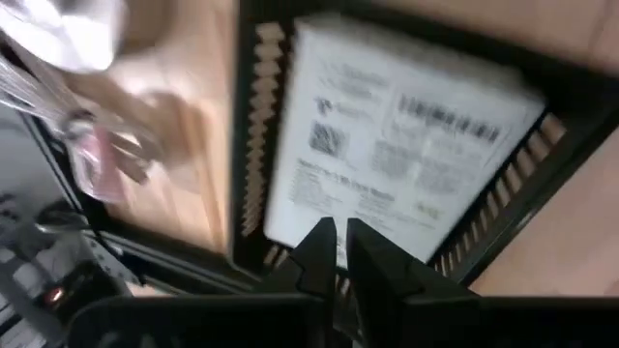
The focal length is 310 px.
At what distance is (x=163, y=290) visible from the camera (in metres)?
0.339

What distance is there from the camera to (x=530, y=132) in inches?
3.86

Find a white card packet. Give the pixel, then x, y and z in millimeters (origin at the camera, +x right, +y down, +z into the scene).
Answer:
[406, 145], at (35, -12, 116)

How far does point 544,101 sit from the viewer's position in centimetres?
9.2

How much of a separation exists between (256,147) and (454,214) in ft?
0.287

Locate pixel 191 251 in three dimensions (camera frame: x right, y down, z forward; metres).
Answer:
(-0.114, 0.071, 0.298)

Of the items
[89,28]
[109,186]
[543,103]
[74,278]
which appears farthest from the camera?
[74,278]

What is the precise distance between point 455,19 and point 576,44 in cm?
4.4

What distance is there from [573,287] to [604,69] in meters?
0.116

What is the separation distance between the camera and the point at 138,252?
0.316 metres

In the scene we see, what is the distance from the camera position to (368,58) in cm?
10.2

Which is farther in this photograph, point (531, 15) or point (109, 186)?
point (109, 186)

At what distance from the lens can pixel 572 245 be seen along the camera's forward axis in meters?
0.154

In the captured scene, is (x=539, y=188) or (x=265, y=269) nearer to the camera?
(x=539, y=188)

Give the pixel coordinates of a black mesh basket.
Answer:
(542,145)

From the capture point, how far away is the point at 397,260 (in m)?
0.073

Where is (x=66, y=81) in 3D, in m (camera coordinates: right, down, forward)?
(-0.193, -0.075, 0.243)

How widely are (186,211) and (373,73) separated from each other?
0.731 ft

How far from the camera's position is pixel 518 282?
0.178m
